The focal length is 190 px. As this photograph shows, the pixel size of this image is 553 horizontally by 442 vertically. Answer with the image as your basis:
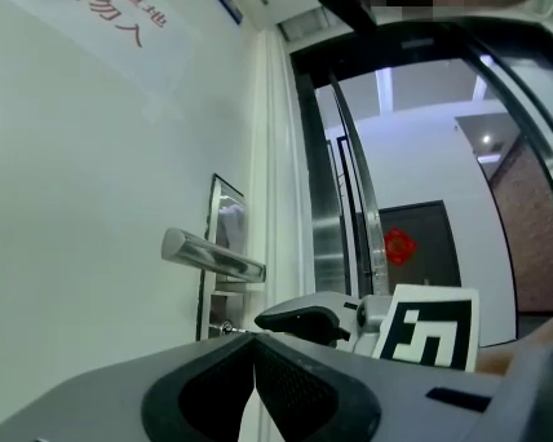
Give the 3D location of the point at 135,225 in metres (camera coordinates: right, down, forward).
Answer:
(-0.121, 0.002, 0.142)

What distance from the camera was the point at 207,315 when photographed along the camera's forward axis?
18.8 centimetres

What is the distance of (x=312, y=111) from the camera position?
36.65 inches

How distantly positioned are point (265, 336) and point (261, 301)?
0.169 metres

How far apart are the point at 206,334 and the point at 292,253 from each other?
0.651 ft

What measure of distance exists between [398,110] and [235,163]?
182.90 inches

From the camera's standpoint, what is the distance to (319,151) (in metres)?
0.808

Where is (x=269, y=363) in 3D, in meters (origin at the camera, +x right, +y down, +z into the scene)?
(-0.002, 0.070, 0.082)

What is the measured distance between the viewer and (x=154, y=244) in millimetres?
157

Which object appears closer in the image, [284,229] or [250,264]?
[250,264]

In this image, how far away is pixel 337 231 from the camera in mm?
656

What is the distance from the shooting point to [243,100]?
375mm

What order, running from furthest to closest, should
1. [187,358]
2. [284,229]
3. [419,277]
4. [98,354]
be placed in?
1. [419,277]
2. [284,229]
3. [98,354]
4. [187,358]

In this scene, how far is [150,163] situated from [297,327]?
227 mm

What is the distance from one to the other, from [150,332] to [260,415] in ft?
0.685

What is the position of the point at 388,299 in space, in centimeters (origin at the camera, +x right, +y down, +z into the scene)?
(9.5, 6.3, 14.7)

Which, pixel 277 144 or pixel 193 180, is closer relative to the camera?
pixel 193 180

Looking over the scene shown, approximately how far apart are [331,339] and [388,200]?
13.344 feet

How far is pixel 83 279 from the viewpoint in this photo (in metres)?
0.094

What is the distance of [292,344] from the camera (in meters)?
0.089

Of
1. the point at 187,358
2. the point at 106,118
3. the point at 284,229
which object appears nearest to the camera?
the point at 187,358

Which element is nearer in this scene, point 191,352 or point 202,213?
point 191,352

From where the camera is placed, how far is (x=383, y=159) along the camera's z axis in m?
3.698
